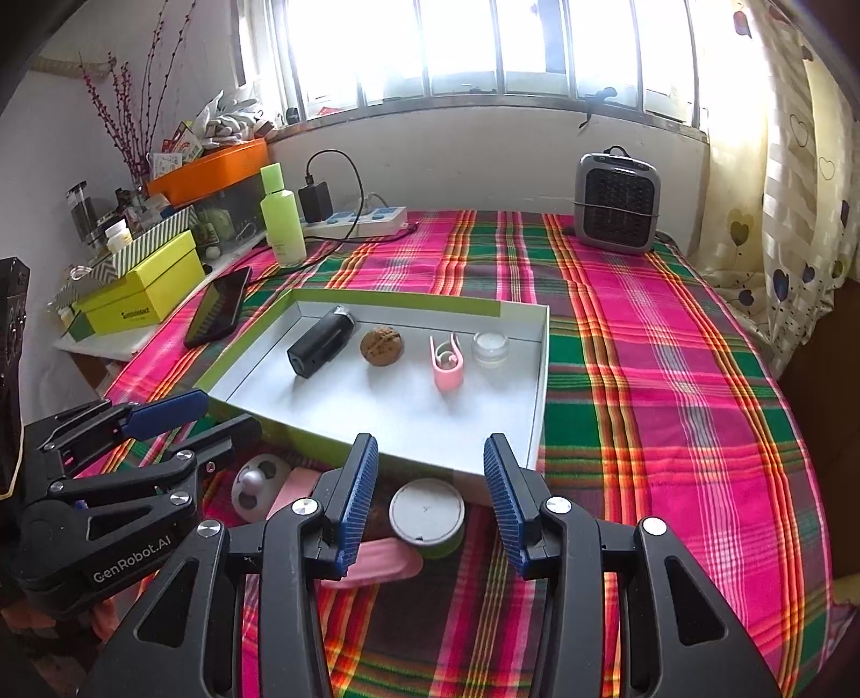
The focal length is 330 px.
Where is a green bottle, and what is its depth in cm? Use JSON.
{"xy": [285, 238], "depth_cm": 41.0}
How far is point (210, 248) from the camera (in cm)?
54.9
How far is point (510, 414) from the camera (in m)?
0.208
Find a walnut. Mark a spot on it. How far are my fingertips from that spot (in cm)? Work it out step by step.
Where the fingertips would meet: pixel (430, 451), depth ≈ 12.9 cm
Walnut: pixel (383, 342), depth ≈ 24.1 cm
Ahead = object depth - fingertip depth = 24.1 - 12.9 = 11.2 cm
Right of the fingertips ≈ -3.3 cm
Down from the fingertips ≈ -4.9 cm
Straight-line distance = √(ahead² + right² + down²) = √(11.2² + (-3.3)² + (-4.9)²) = 12.7 cm
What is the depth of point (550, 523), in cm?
7.3
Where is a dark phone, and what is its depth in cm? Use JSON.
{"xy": [216, 318], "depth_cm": 33.7}
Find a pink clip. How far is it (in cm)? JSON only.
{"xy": [446, 357], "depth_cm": 23.7}
